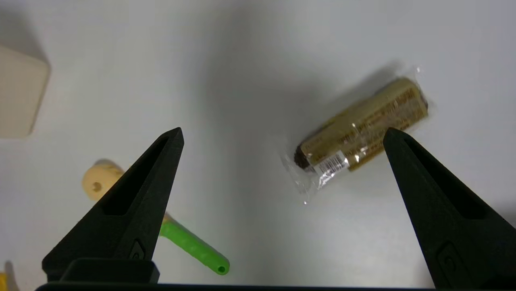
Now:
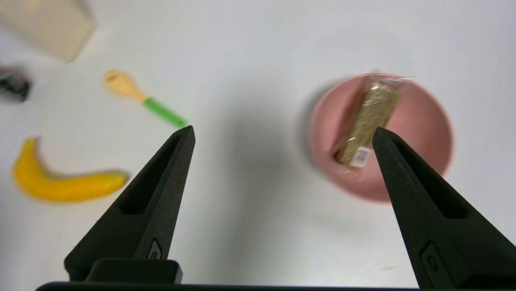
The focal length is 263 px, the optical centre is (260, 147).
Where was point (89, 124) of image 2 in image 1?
hidden
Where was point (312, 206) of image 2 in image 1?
out of view
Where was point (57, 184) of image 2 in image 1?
out of view
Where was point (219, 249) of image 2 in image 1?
out of view
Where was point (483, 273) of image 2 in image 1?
on the gripper
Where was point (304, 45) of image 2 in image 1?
[438, 122]
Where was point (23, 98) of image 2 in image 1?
out of view
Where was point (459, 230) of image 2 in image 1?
on the gripper
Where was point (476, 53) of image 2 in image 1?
out of view
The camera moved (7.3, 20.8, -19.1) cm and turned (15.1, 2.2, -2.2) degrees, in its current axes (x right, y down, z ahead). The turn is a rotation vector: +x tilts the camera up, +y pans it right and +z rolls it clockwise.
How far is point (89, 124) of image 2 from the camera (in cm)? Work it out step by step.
Match in image 1: hidden, so can't triangulate
Estimated depth ≈ 43.2 cm
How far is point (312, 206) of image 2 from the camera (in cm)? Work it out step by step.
Match in image 1: out of view, so can't triangulate
Estimated depth ≈ 34.3 cm
